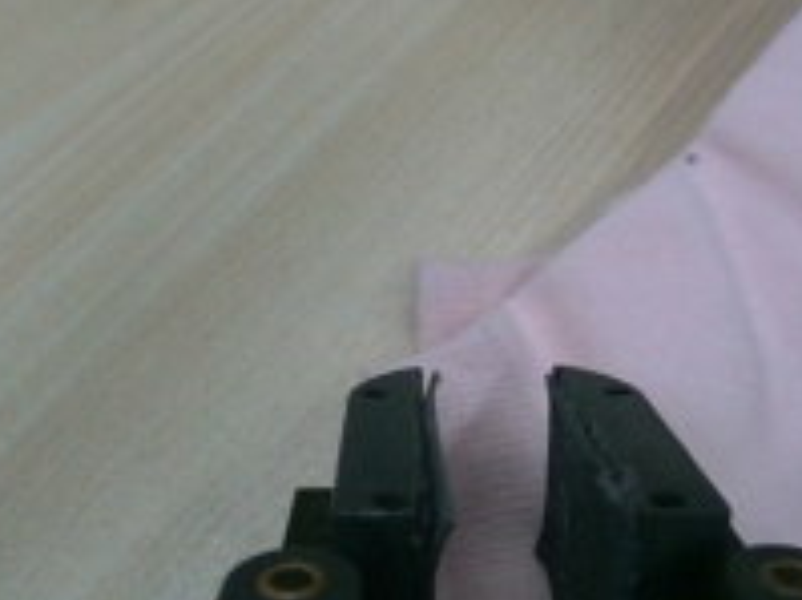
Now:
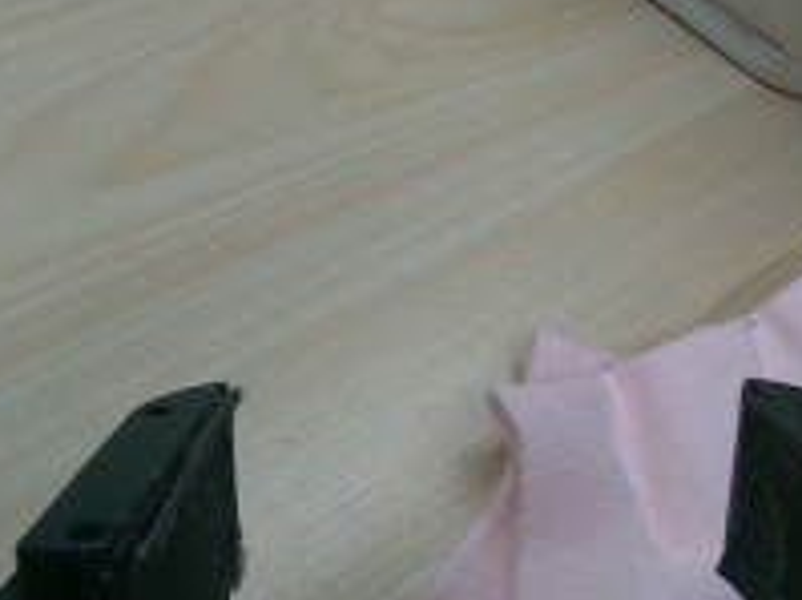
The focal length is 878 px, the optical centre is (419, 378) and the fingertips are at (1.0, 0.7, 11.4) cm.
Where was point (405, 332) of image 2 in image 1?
[259, 282]
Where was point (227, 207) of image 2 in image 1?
[26, 189]
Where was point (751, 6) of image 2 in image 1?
out of view
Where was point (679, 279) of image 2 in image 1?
[589, 109]
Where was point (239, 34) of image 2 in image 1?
out of view
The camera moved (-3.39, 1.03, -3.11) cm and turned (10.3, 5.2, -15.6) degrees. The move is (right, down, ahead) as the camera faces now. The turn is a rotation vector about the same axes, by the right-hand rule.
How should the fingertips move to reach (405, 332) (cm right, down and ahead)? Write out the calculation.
Match in image 1: (259, 282)
Lens distortion: small
With the camera's turn undone = (259, 282) rotated by (-10.3, -5.2, 15.6) degrees = (188, 387)
Shift in x = 188 - 405 = -217 px
Pixels from centre = 188 - 419 = -231 px
Depth = (focal length * move right - pixels from centre * move ahead) / shift = (878 * (-3.39) - (-231) * (-3.11)) / (-217) = (-2976.42 - 718.41) / (-217) = -3694.83 / (-217) = 17.0 cm
Right of the camera = (x - centre x) * depth / focal length = (405 - 419) * 17.0 / 878 = -0.3 cm
Down from the camera = (y - centre y) * depth / focal length = (332 - 378) * 17.0 / 878 = -0.9 cm
From the fingertips = (right, down, depth) - fingertips = (-0.3, -0.9, 17.0) - (1.0, 0.7, 11.4) = (-1.3, -1.6, 5.6) cm
Is that point where the fingertips would close? no
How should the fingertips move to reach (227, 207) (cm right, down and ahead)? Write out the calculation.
Match in image 1: (26, 189)
Lens distortion: small
With the camera's turn undone = (26, 189) rotated by (-10.3, -5.2, 15.6) degrees = (-12, 234)
Shift in x = -12 - 227 = -239 px
Pixels from centre = -12 - 419 = -431 px
Depth = (focal length * move right - pixels from centre * move ahead) / shift = (878 * (-3.39) - (-431) * (-3.11)) / (-239) = (-2976.42 - 1340.41) / (-239) = -4316.83 / (-239) = 18.1 cm
Right of the camera = (x - centre x) * depth / focal length = (227 - 419) * 18.1 / 878 = -4.0 cm
Down from the camera = (y - centre y) * depth / focal length = (207 - 378) * 18.1 / 878 = -3.5 cm
From the fingertips = (right, down, depth) - fingertips = (-4.0, -3.5, 18.1) - (1.0, 0.7, 11.4) = (-5.0, -4.2, 6.7) cm
Is that point where the fingertips would close? no
